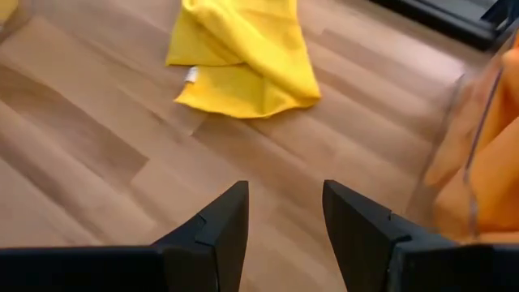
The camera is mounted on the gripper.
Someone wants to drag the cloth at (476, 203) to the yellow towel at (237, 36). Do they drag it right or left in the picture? left
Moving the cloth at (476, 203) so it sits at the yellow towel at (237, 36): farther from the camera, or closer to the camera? farther
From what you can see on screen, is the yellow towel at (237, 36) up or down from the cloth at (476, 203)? up
